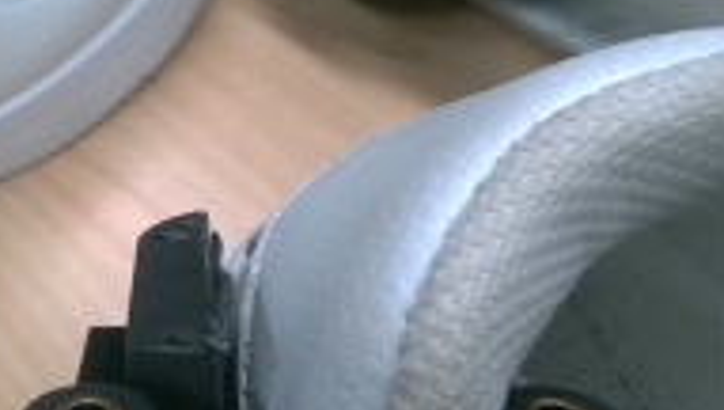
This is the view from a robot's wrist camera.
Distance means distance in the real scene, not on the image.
From the spot at pixel (17, 36) to the spot at pixel (267, 111) it is 7.9 cm.
In the depth comparison of the spot at pixel (547, 157) and the spot at pixel (267, 111), the closer one is the spot at pixel (547, 157).
From the viewpoint of this photo, the spot at pixel (73, 214) is 22.9 cm away.
Going straight from the padded heel collar near (619, 168) to the spot at pixel (524, 39) covers 20.0 cm.
Between the padded heel collar near (619, 168) and the spot at pixel (524, 39), the one that comes first in depth is the padded heel collar near (619, 168).
